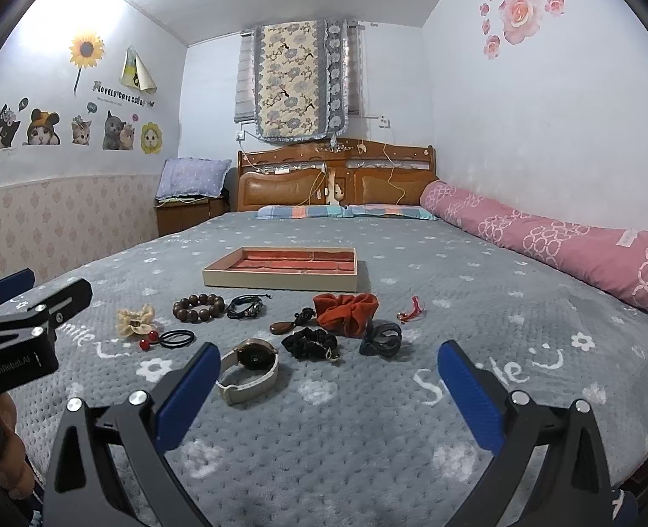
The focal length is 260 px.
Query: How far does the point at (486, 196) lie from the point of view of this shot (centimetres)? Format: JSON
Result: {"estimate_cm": 136.4}
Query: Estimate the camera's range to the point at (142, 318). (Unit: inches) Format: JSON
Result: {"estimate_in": 12.9}
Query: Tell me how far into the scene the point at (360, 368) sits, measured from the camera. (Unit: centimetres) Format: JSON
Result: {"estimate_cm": 27.4}
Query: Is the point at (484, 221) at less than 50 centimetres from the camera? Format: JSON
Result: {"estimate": false}
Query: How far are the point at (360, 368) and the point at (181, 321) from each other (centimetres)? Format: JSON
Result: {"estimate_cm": 29.2}
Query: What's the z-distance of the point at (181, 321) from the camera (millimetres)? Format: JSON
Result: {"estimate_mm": 377}
